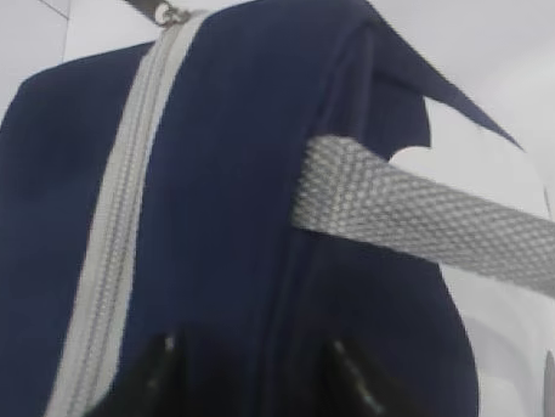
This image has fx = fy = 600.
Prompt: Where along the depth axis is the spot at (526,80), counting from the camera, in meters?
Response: 0.305 meters.

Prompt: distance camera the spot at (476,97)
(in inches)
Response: 12.5 inches.

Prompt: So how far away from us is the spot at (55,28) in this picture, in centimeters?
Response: 61.1 centimeters.

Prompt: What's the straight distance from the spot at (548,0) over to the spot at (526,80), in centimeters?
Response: 4.5 centimeters.

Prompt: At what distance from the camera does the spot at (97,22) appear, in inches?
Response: 22.9 inches.

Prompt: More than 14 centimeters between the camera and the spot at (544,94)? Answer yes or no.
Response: Yes.

